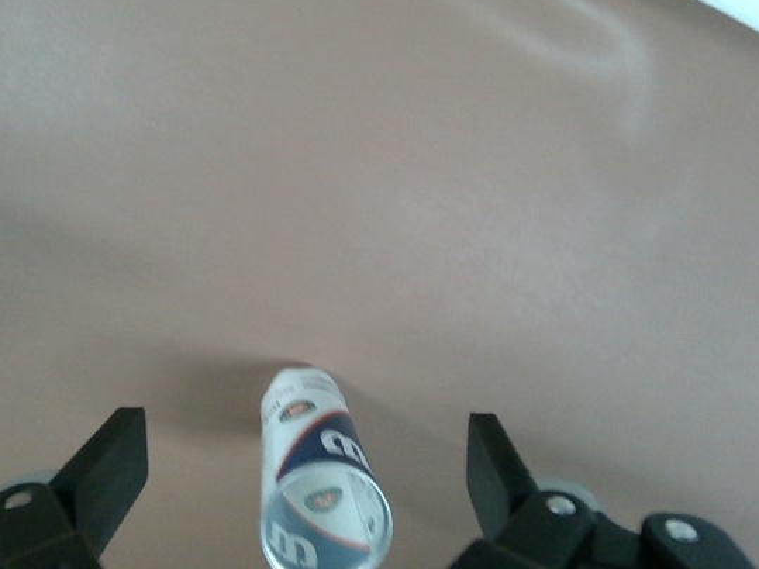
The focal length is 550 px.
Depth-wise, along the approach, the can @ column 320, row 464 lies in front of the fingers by 147 millimetres.
